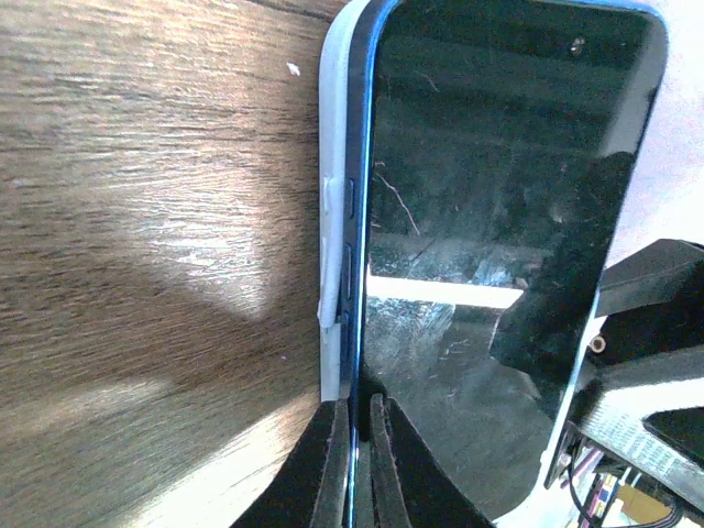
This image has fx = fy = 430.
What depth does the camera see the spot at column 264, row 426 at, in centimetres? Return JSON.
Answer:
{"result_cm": 9.8}
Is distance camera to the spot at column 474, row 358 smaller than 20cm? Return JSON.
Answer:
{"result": true}
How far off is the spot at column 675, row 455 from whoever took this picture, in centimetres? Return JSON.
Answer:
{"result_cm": 11.3}
